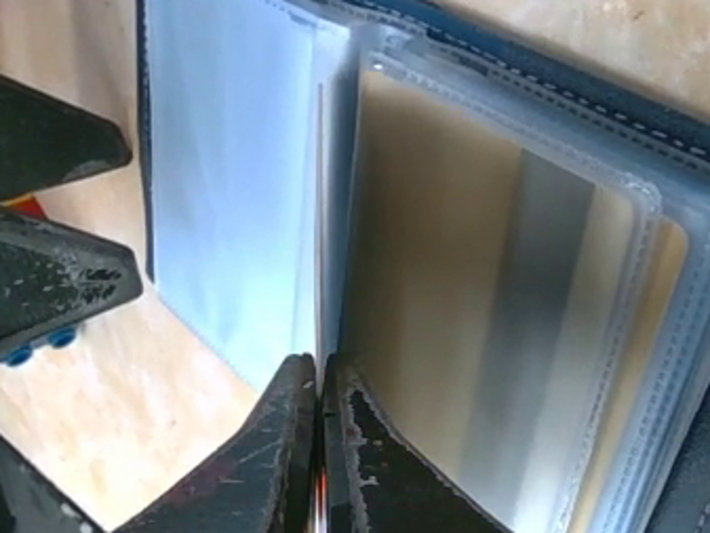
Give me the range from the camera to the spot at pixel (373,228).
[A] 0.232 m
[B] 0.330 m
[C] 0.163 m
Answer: C
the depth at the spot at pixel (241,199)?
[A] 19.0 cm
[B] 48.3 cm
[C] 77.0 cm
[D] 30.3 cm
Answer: A
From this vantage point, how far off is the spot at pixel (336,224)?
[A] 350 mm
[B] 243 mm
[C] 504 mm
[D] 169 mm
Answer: D
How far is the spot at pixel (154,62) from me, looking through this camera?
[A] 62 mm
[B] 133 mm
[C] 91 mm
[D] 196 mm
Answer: D
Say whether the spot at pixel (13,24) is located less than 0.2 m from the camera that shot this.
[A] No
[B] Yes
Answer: A
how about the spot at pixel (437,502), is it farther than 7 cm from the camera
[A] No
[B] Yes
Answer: B
